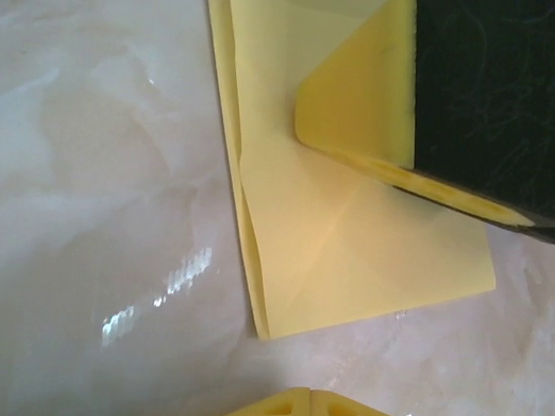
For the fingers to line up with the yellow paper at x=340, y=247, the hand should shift 0.008 m to the right.
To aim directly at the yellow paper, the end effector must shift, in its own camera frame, up.
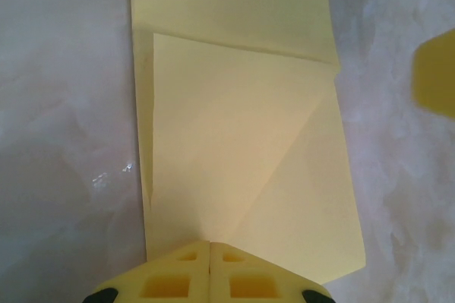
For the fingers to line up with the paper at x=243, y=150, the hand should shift 0.012 m to the right.
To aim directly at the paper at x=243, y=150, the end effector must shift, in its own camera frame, up.
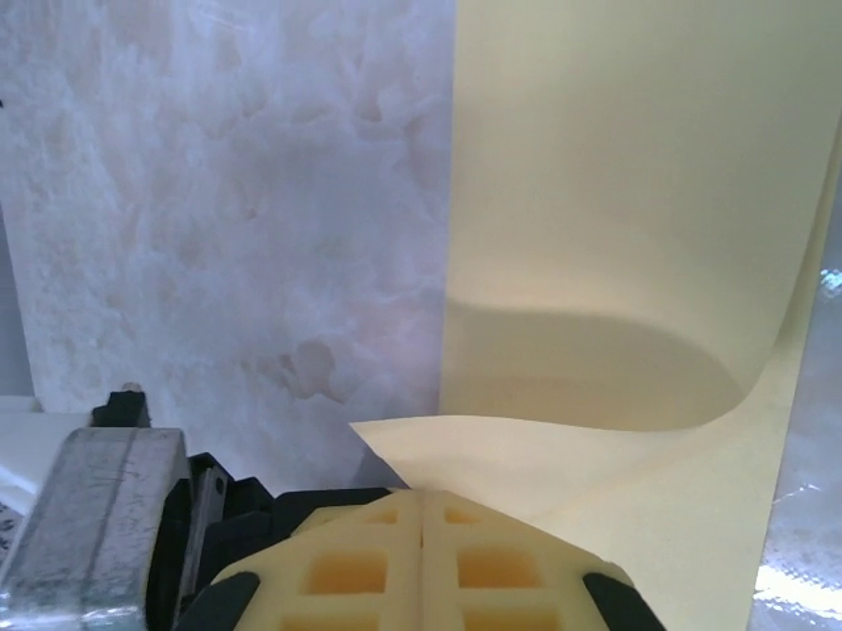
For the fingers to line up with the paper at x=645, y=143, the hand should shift 0.053 m to the right.
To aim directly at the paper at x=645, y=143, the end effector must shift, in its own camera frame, up.
